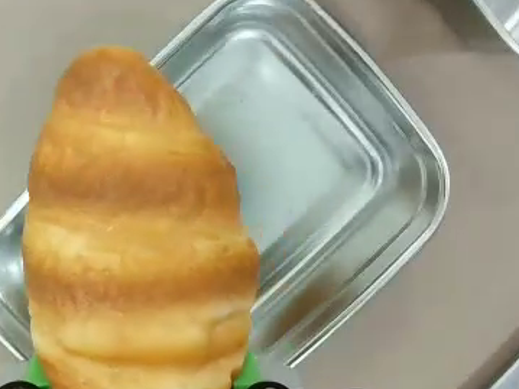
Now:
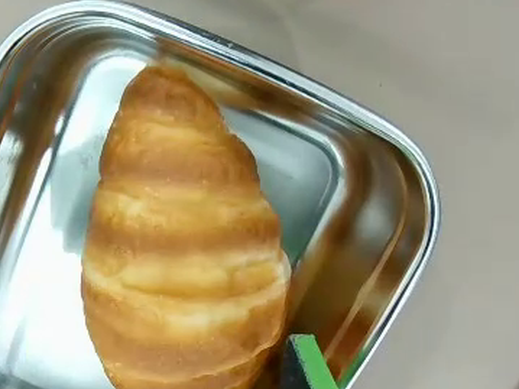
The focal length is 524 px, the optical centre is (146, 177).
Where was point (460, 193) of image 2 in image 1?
[444, 230]
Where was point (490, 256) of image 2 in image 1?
[449, 288]
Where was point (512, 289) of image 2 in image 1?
[456, 322]
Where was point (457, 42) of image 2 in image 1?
[476, 126]
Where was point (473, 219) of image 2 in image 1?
[446, 254]
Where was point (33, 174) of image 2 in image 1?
hidden
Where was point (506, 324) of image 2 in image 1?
[443, 350]
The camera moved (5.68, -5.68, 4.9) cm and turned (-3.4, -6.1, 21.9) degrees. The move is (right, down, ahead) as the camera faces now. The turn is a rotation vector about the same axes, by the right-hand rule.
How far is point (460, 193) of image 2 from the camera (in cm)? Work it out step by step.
Same point in image 1: (444, 230)
Lens distortion: too large to triangulate
Depth by eye ≈ 17.5 cm
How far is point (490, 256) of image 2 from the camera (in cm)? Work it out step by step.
Same point in image 1: (449, 288)
Lens distortion: too large to triangulate
Depth by eye ≈ 18.1 cm
